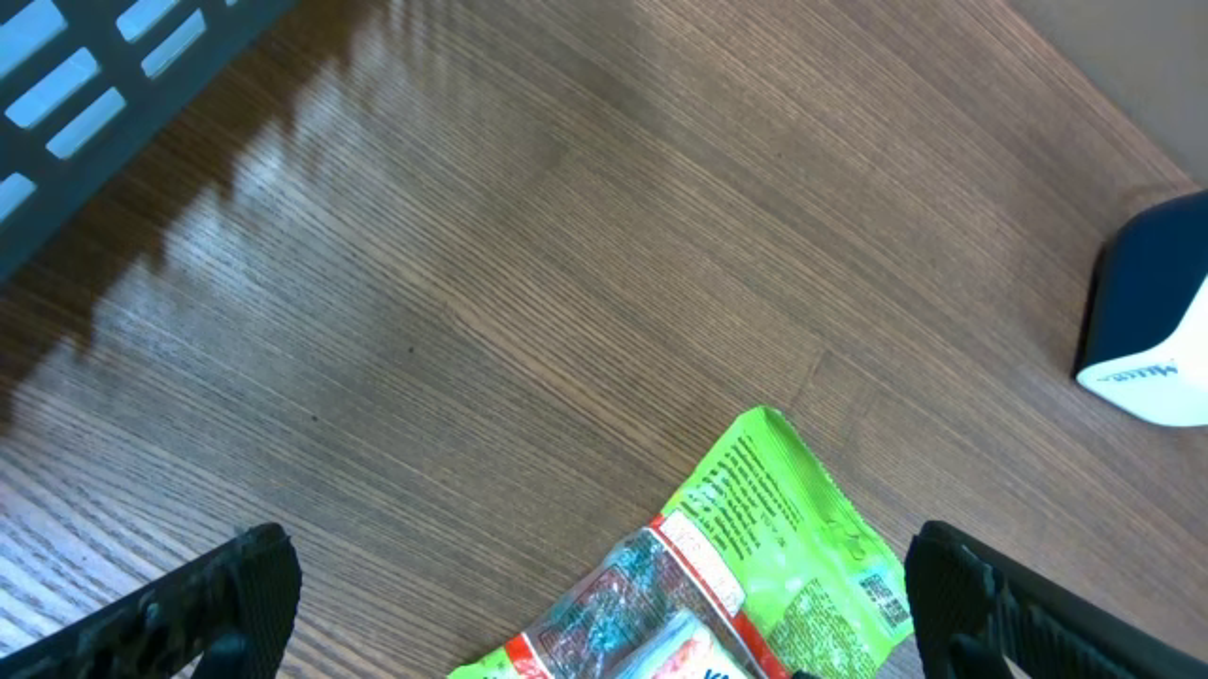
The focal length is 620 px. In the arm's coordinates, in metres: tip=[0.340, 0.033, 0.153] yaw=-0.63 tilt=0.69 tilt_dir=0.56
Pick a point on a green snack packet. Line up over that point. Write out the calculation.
Green snack packet: at (757, 555)
Going straight down, the gripper lands at: (482, 490)
Error right in the picture ≈ 0.115 m
Error up in the picture ≈ -0.026 m
Picture right, in the arm's axes = (cos(yaw), sin(yaw)) = (cos(-0.63), sin(-0.63)) = (0.808, -0.589)
Picture up, in the arm's axes = (-sin(yaw), cos(yaw)) = (0.589, 0.808)
Move = error right × picture right + error up × picture up = 0.115 × (0.808, -0.589) + (-0.026) × (0.589, 0.808) = (0.078, -0.089) m
Goal = tip + move = (0.340, 0.033) + (0.078, -0.089) = (0.418, -0.056) m
Length of the move = √(0.078² + (-0.089)²) = 0.118 m
Lined up before the move (within 0.02 m)? 0.118 ≥ 0.02, so no
